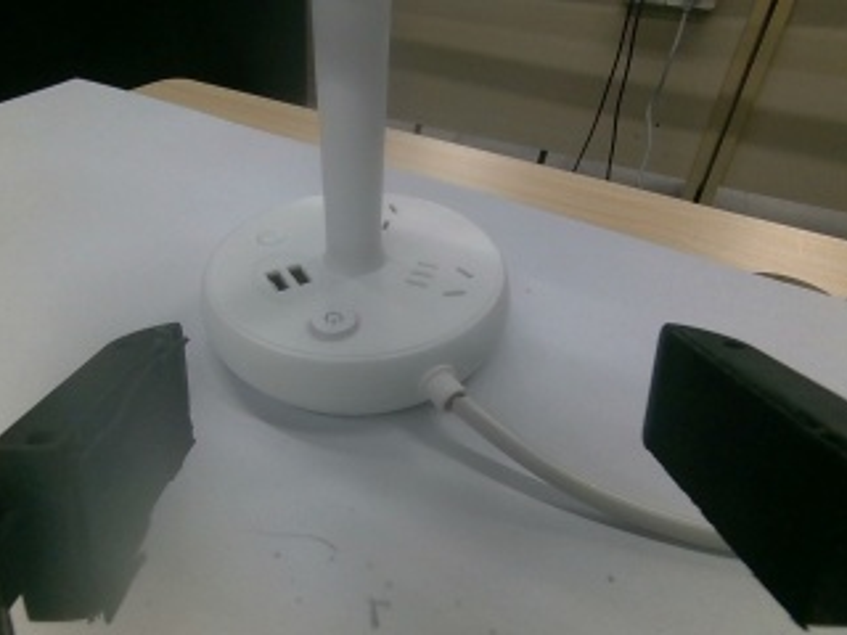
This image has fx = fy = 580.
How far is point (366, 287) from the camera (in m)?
0.205
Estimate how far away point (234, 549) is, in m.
0.161
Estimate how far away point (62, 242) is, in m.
0.291
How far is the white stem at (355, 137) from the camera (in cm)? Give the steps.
Real span ≈ 1.9 cm
Edges: (321, 137), (382, 137)
Span in pixels = 382 - 321 = 61 px
Depth = focal length · real span / span in pixels = 580 · 1.9 / 61 = 18.1 cm
